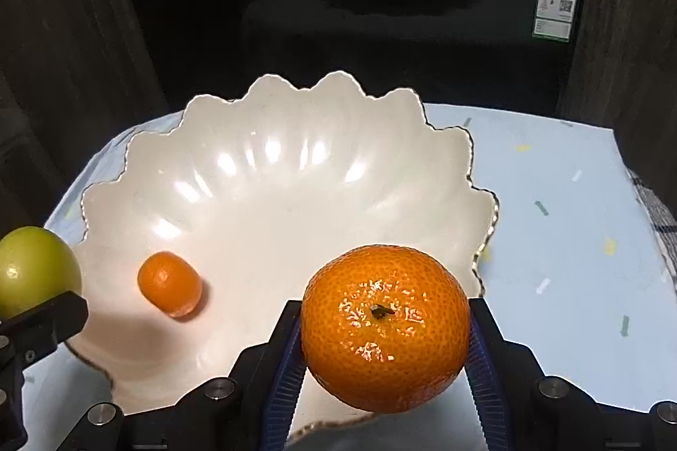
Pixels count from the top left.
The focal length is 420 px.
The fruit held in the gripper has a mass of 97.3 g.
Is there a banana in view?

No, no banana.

What's the large orange at [387, 327]'s width? Report lengths in cm. Reply in plain English.

Approximately 4.2 cm.

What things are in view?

Orange citrus fruit, small orange fruit, green fruit, white scalloped bowl, pale blue cloth, grippers

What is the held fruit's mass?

The held fruit has a mass of 97.3 g.

Would you say the pale blue speckled cloth at [566, 250] or the green fruit at [33, 271] is farther from the camera? Reply in plain English.

The pale blue speckled cloth is farther.

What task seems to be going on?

A gripper seems to be moving fruit into or out of a scalloped bowl.

